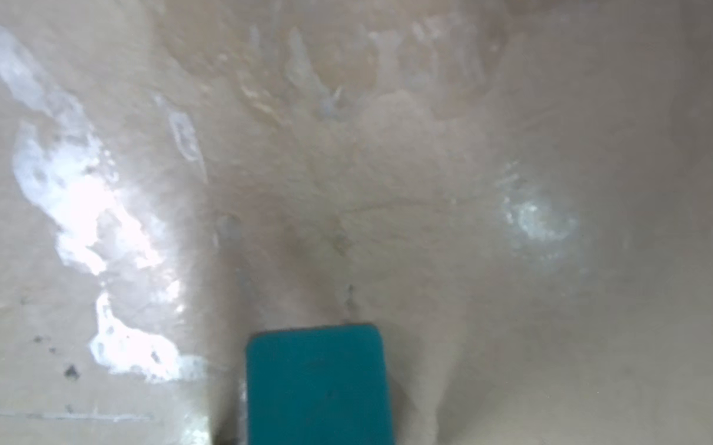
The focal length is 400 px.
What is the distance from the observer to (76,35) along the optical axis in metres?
0.060

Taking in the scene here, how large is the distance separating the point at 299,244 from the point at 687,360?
102mm

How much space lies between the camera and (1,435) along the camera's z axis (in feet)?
0.283

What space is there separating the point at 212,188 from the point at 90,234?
0.025 metres

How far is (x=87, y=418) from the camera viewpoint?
0.088 meters

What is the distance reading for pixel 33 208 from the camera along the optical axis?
0.224 ft

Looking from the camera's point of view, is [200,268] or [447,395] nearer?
[200,268]

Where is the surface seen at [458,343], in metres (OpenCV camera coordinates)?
(0.023, 0.026, 0.094)

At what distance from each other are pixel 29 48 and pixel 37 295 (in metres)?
0.044

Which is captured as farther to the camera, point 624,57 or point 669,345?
point 669,345

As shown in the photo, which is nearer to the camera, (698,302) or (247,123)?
(247,123)

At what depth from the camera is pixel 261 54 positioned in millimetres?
65

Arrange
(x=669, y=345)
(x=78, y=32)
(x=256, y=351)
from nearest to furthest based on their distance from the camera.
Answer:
(x=78, y=32) < (x=256, y=351) < (x=669, y=345)

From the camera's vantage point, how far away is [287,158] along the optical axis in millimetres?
72

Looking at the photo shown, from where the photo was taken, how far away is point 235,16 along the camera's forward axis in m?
0.062

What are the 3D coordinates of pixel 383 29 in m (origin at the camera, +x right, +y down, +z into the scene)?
(0.004, -0.030, 0.066)

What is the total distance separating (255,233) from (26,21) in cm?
4.8

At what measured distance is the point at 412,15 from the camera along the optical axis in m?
0.066

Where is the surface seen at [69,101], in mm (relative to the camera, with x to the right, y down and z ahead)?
(-48, -19, 63)

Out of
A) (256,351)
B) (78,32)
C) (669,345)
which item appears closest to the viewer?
(78,32)

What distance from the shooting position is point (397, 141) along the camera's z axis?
7.4 cm

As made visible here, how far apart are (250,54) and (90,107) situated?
2.8 centimetres

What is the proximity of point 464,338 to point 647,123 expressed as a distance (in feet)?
0.180
